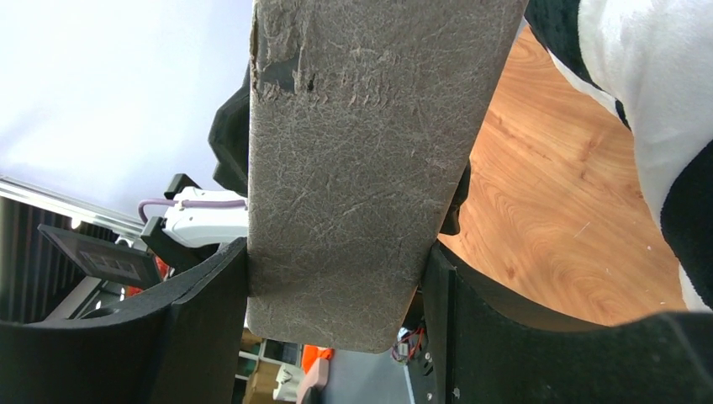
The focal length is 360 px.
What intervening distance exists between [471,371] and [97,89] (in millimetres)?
862

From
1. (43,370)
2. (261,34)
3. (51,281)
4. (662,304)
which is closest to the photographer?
(43,370)

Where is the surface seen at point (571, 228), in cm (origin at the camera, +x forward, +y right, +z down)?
(38.7, 23.5, 3.1)

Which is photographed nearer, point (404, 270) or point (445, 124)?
point (445, 124)

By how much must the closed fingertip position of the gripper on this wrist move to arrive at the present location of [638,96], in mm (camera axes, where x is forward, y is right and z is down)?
(25, 145, -70)

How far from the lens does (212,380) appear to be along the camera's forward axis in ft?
0.333

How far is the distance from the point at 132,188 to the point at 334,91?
2.801 ft

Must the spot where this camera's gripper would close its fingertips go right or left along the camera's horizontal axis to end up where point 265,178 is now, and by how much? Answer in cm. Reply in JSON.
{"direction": "left", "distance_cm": 2.2}

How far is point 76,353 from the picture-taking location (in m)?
0.052

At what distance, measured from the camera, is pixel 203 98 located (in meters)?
0.726

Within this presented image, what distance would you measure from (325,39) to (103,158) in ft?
2.815

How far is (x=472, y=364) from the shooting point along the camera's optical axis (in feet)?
0.283

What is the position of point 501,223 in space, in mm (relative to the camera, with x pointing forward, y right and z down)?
(502, 207, 33)

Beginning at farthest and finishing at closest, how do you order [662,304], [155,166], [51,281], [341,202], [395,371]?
[51,281]
[155,166]
[395,371]
[662,304]
[341,202]

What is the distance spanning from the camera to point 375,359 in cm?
70.9

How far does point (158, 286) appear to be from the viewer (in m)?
0.091

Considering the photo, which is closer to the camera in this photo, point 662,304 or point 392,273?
point 392,273

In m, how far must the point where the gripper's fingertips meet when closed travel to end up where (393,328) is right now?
0.041

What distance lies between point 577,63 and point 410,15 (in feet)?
0.803

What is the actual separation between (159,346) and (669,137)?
0.661 feet

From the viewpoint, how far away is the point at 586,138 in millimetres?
413

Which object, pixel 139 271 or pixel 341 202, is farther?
pixel 139 271

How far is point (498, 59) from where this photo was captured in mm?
95

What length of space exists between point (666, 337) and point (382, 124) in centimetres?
8.1

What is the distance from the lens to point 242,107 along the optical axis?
13.6 cm

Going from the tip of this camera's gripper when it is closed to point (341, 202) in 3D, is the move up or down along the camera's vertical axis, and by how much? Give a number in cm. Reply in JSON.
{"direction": "up", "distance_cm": 1.9}

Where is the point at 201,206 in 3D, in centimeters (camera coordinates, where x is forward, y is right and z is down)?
(40.9, -17.2, 0.8)
